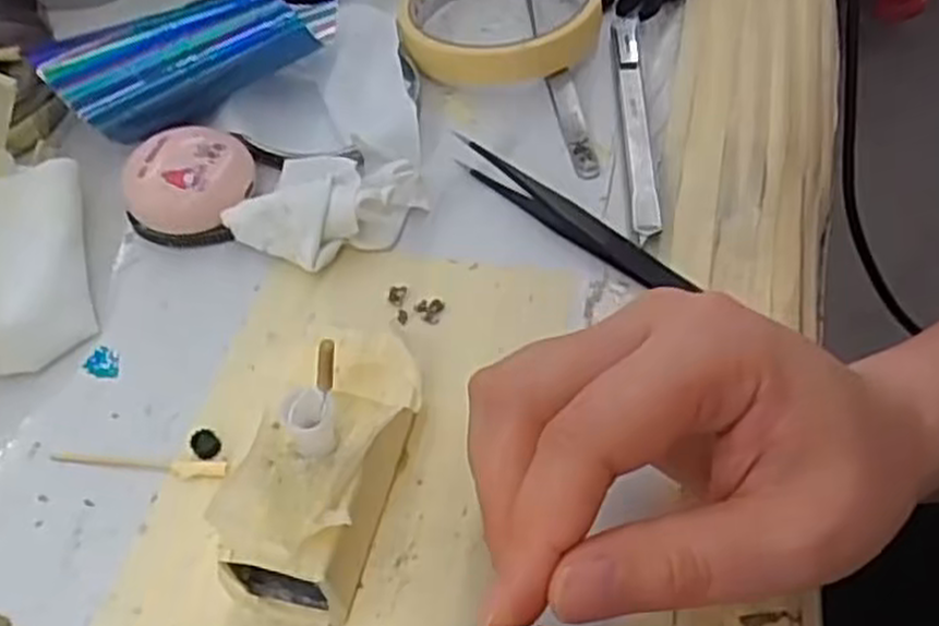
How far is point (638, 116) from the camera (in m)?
0.35
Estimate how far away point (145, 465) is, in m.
0.28
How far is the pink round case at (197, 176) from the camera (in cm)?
33.5
